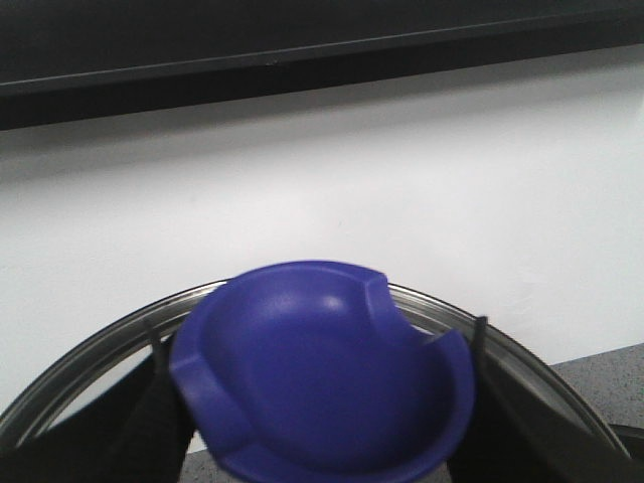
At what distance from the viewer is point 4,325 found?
355 mm

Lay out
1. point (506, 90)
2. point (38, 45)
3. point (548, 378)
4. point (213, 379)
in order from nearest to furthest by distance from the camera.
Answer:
point (213, 379), point (548, 378), point (38, 45), point (506, 90)

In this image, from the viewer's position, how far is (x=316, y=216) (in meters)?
0.381

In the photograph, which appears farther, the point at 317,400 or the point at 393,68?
the point at 393,68

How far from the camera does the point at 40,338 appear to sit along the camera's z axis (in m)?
0.365

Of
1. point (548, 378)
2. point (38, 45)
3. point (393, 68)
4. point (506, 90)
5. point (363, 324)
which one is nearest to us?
point (363, 324)

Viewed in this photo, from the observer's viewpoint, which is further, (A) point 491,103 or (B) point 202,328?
(A) point 491,103

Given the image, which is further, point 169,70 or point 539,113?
point 539,113

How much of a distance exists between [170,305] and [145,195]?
0.163m

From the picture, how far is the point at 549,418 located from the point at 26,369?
15.78 inches

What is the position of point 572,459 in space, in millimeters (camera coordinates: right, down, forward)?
(32, 31, 64)

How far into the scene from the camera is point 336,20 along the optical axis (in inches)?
10.60

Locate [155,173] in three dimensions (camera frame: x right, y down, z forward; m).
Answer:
(-0.115, -0.031, 0.340)

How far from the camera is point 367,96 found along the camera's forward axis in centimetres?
35.2

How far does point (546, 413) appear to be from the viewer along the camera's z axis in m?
0.075

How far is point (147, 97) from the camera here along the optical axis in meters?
0.248

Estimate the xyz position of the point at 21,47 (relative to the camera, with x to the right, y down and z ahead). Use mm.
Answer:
(-146, -83, 241)

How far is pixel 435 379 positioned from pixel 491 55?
0.248 m

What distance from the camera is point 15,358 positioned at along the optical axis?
36.6cm

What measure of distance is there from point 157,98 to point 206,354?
0.629ft

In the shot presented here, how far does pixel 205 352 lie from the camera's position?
0.090m

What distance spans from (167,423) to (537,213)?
40.5 centimetres
